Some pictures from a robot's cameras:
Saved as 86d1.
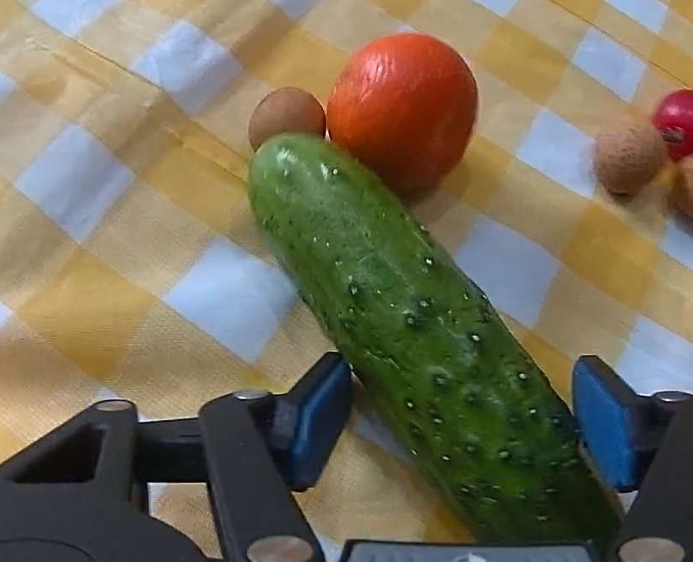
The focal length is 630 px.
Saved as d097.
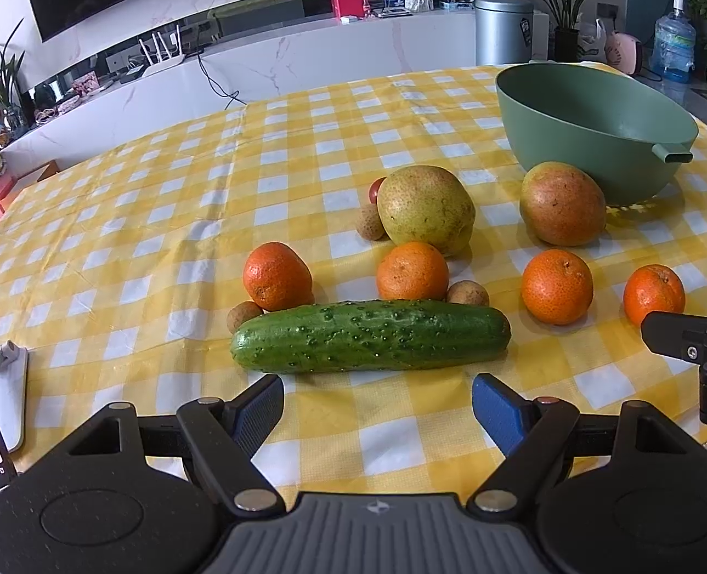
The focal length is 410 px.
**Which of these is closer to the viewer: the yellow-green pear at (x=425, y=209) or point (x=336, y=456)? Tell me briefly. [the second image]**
Point (x=336, y=456), by the look of it.

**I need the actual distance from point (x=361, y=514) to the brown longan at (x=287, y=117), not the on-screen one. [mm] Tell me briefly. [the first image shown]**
Around 113 millimeters, point to point.

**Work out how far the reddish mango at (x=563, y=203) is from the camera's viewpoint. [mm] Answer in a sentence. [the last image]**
It's roughly 245 millimeters from the lens.

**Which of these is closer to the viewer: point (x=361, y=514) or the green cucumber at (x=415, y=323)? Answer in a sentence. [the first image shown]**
The green cucumber at (x=415, y=323) sits closer.

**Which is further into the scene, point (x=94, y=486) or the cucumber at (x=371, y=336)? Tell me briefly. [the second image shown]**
Looks like the cucumber at (x=371, y=336).

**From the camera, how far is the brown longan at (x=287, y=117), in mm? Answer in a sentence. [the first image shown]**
I'd estimate 181 millimeters.

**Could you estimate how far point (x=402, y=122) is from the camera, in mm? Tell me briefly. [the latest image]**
Estimated at 453 millimeters.

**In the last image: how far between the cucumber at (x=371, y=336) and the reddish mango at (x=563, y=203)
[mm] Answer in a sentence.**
I'd say 158 millimeters.

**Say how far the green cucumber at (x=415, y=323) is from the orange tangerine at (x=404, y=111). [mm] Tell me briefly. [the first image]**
Just about 59 millimeters.

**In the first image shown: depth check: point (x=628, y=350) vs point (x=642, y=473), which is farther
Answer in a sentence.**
Point (x=628, y=350) lies farther out.

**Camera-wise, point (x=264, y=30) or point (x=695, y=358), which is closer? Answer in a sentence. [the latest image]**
The nearer one is point (x=695, y=358).

